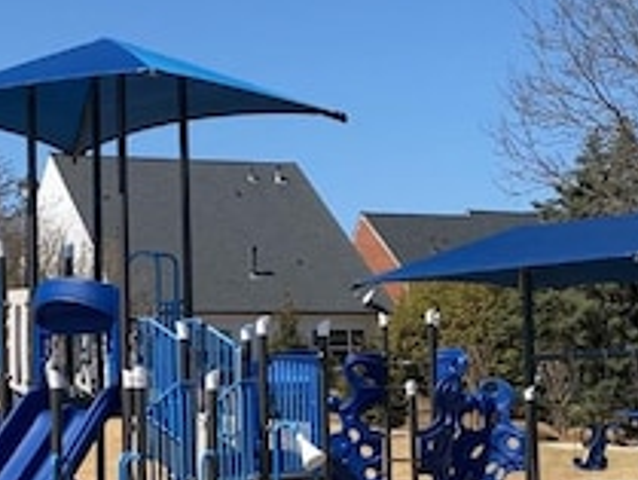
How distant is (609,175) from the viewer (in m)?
36.5

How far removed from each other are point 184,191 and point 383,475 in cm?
339

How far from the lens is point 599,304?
44627 mm

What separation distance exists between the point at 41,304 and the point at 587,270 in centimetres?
1277

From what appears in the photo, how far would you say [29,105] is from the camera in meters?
14.8

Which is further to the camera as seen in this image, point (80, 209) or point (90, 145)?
point (80, 209)

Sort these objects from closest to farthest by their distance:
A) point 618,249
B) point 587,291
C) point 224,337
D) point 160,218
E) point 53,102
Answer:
point 224,337 < point 53,102 < point 618,249 < point 587,291 < point 160,218

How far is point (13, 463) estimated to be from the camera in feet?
43.1

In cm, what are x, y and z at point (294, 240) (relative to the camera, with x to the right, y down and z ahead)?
(-97, 1, 6699)

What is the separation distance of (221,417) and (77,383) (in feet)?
6.09

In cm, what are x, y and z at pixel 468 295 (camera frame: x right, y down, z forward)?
(416, 153, 4635)

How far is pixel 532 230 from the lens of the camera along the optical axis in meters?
24.6

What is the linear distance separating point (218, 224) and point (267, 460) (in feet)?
174

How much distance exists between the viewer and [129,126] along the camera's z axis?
55.0 feet

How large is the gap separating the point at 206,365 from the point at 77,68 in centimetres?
262

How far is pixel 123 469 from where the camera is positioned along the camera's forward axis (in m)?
12.4

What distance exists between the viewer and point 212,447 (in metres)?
12.5

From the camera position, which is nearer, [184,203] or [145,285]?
[184,203]

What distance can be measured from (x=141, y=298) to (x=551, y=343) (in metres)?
14.0

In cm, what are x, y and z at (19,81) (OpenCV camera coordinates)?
(-247, -131, 1397)

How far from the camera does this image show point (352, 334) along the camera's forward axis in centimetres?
5846

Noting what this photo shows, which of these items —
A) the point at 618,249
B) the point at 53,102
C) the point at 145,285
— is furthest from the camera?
the point at 145,285
